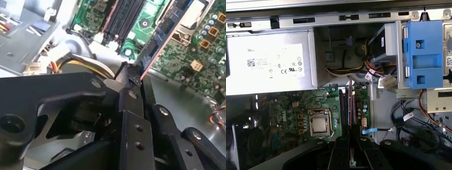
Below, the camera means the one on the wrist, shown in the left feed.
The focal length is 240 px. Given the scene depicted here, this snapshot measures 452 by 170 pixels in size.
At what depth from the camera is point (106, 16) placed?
30.0cm

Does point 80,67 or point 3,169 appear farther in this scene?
point 80,67

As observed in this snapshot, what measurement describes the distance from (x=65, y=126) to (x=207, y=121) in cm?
23.6

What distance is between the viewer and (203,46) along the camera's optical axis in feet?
1.020

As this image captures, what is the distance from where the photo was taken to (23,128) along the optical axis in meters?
0.072

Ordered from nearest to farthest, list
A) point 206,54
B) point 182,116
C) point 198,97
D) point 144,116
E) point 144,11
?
point 144,116 → point 182,116 → point 144,11 → point 206,54 → point 198,97

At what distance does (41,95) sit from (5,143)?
0.026 metres

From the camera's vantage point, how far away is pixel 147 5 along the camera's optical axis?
0.973 feet

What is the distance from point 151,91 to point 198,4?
194 mm

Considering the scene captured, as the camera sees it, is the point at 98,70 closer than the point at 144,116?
No

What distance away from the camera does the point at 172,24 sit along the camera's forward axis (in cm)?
14.6

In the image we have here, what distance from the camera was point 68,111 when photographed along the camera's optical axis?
0.104 metres

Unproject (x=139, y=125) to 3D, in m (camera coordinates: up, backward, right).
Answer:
(-0.016, -0.096, 0.011)

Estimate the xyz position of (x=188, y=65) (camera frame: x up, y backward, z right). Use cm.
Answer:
(2.7, -33.2, 10.5)

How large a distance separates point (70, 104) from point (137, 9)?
0.729 ft

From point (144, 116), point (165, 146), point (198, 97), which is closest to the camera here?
point (165, 146)

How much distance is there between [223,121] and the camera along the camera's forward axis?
0.306m

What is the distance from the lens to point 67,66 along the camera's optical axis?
348 millimetres

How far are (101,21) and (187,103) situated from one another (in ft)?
0.501

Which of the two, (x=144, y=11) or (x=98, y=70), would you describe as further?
(x=98, y=70)

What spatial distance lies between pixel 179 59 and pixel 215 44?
5.0cm

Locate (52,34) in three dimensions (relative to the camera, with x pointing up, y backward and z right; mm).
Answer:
(55, -271, -66)

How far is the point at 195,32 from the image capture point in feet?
1.016
